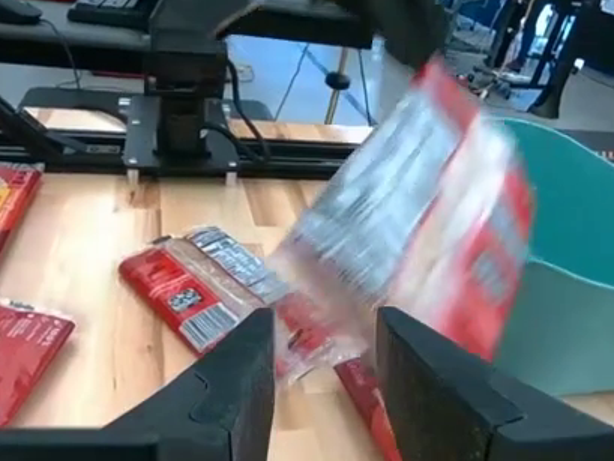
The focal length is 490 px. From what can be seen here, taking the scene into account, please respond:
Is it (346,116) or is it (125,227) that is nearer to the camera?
(125,227)

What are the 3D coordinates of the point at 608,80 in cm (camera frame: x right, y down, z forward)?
(321.9, -160.3, 535.5)

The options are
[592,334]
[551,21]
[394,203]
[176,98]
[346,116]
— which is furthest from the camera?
[551,21]

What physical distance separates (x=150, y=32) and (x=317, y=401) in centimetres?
37.4

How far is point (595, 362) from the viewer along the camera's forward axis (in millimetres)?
340

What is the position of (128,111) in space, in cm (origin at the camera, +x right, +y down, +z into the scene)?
(-22.0, -14.6, 59.3)

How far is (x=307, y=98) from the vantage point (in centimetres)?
318.0

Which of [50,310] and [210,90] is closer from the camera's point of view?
[50,310]

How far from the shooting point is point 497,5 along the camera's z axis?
13.701 ft

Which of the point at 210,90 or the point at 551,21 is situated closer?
the point at 210,90

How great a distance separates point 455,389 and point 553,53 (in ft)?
14.90

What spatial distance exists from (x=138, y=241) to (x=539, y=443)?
0.42 metres

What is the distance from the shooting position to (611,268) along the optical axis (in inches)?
17.33

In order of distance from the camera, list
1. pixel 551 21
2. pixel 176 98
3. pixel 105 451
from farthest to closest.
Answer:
pixel 551 21 > pixel 176 98 > pixel 105 451

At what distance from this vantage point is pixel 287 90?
3174 mm

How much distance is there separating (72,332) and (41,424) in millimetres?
74

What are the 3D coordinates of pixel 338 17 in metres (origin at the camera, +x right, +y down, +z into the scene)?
(0.051, -0.352, 0.813)

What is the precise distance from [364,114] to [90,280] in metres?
3.00

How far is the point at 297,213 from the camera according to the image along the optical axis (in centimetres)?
52.0

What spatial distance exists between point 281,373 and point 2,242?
0.25 meters

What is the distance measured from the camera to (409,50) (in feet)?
0.80

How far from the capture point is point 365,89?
3515 mm

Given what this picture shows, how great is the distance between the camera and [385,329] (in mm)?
99
